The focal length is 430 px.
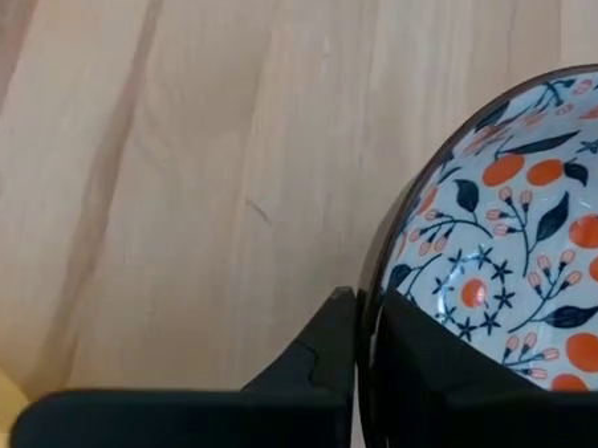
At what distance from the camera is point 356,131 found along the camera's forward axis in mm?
182

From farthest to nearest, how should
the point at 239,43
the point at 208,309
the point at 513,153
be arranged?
the point at 239,43 > the point at 208,309 > the point at 513,153

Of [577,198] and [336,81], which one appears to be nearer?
[577,198]

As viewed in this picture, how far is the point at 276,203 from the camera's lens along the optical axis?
17.1 centimetres

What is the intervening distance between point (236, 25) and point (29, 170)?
10.0cm

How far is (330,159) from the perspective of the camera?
178 millimetres

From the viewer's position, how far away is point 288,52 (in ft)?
0.61

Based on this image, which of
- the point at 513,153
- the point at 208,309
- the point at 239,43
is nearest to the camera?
the point at 513,153

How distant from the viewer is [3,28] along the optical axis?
0.563ft

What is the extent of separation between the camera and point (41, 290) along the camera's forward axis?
0.15 meters

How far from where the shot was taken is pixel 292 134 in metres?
0.18

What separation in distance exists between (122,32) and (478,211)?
0.505 feet

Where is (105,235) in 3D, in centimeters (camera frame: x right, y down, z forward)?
(-7.1, 0.4, 16.0)

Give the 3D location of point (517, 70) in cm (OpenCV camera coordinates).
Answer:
(10.3, -7.2, 19.9)

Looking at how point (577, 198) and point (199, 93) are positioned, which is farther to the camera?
point (199, 93)

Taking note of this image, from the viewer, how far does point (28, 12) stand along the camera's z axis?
0.17 meters

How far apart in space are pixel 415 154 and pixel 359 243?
4.7 centimetres

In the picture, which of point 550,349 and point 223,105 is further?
point 223,105

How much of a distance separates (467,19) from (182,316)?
18.4 cm

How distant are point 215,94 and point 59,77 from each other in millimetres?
60

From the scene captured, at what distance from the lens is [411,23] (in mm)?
197

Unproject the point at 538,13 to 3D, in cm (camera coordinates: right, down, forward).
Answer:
(11.8, -10.4, 20.8)

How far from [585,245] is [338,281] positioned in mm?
86
